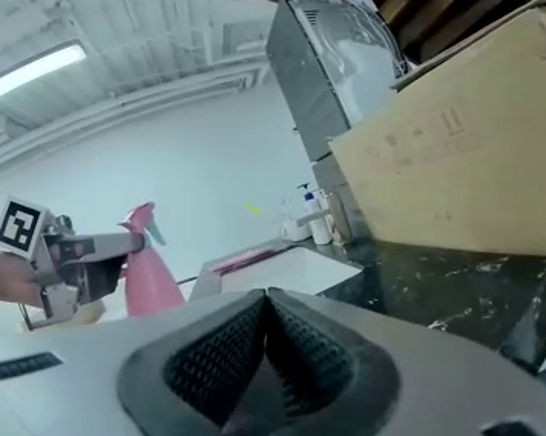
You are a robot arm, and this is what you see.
Locate a bottle with one point.
(x=148, y=280)
